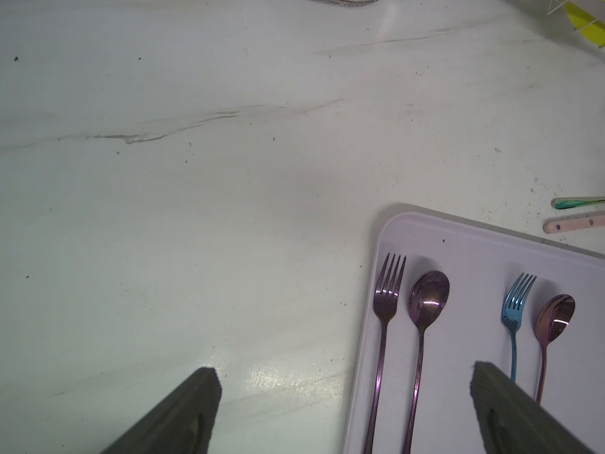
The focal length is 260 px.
As far as I can tell, the spot at column 545, row 148 is 27.9 centimeters from the camera.
The distance from the camera to the spot at column 493, row 433 is 7.4 centimeters.
Between the spot at column 440, row 365 and the spot at column 137, row 427, the one lying at greater depth is the spot at column 440, row 365.
